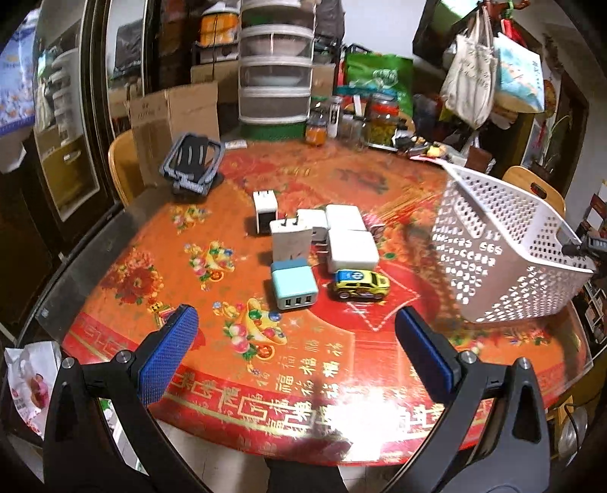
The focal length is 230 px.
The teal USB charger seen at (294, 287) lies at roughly 0.24 m from the camera.
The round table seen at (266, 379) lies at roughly 0.19 m from the camera.
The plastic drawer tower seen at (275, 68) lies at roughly 0.60 m from the camera.
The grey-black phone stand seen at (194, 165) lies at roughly 0.42 m from the camera.
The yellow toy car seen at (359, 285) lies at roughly 0.25 m from the camera.
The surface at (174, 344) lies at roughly 0.08 m from the camera.
